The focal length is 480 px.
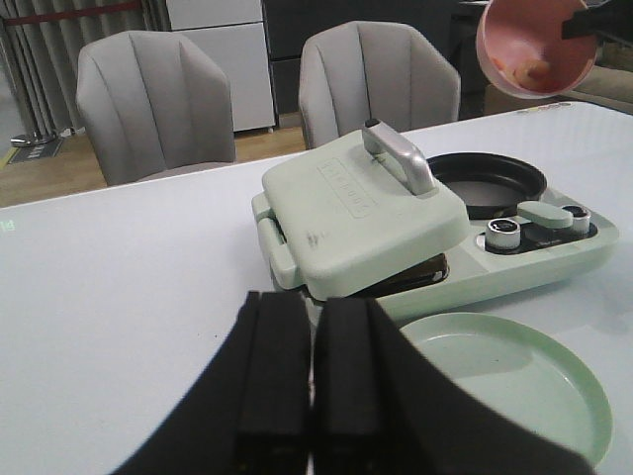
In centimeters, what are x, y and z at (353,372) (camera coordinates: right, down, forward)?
(0.6, 2.7, 8.5)

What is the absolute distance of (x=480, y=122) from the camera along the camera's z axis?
1.043 m

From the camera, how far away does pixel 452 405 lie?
69 mm

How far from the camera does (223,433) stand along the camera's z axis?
0.213 ft

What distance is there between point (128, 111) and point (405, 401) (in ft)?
5.629

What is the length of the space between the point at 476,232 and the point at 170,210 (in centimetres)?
47.8

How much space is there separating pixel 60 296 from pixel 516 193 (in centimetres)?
57.4

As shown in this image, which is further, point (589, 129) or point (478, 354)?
point (589, 129)

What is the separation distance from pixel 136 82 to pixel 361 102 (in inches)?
30.10

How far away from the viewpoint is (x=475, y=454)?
0.190ft

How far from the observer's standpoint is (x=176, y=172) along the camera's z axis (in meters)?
1.707

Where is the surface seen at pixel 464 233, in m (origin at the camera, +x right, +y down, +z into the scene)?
(0.135, 0.016, 0.445)

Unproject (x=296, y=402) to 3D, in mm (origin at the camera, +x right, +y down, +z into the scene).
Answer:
(-3, 29, 75)

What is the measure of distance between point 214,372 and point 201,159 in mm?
1765

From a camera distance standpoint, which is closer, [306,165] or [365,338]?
[365,338]

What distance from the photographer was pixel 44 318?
21.90 inches

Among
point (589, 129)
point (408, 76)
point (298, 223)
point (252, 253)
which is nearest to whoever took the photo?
point (298, 223)

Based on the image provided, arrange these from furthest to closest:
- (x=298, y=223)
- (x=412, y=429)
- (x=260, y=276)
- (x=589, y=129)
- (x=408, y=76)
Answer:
1. (x=408, y=76)
2. (x=589, y=129)
3. (x=260, y=276)
4. (x=298, y=223)
5. (x=412, y=429)

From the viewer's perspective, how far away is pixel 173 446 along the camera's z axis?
0.062m

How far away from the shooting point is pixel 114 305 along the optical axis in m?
0.567

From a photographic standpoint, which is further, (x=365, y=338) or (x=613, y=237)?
(x=613, y=237)

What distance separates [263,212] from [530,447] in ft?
1.705

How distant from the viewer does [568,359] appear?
1.375 ft
